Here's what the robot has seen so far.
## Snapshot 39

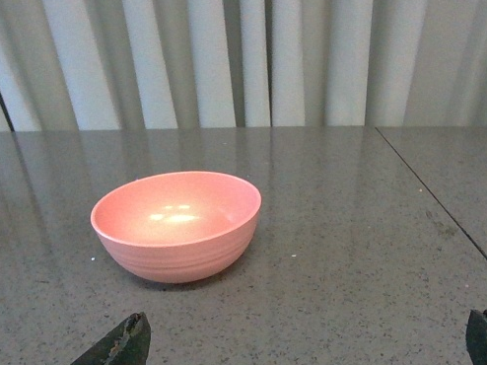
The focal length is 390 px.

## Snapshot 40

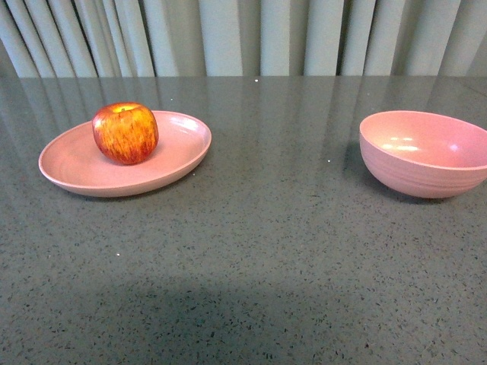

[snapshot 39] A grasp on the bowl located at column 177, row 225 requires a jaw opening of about 11.9 centimeters.
